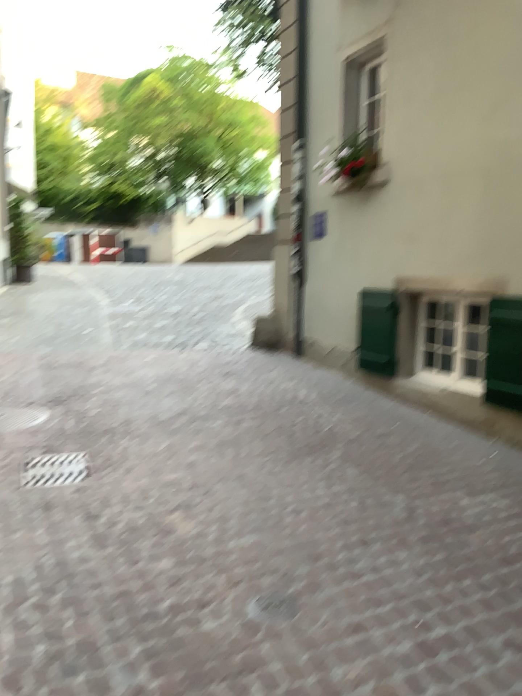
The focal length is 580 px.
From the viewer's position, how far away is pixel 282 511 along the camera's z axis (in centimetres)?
326

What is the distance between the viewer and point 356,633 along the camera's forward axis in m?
2.25

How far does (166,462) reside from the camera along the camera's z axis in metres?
3.94

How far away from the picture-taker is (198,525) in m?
3.08

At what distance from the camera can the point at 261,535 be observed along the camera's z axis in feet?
9.78

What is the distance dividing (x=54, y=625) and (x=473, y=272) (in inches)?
150

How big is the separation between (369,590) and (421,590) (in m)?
0.22

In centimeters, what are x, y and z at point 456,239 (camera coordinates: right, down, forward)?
(158, -86, 472)

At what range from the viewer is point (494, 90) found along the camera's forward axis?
4254mm

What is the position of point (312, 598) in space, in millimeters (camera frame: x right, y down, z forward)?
(214, 1067, 2467)

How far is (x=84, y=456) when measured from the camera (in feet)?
13.1

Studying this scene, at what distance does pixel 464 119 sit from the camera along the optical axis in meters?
4.53

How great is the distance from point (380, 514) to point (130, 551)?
1.37 meters

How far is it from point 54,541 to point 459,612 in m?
1.90

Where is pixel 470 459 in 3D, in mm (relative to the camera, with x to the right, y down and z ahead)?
(1440, 785, 4035)

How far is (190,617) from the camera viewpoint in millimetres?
2322

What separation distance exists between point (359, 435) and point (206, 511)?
171 centimetres
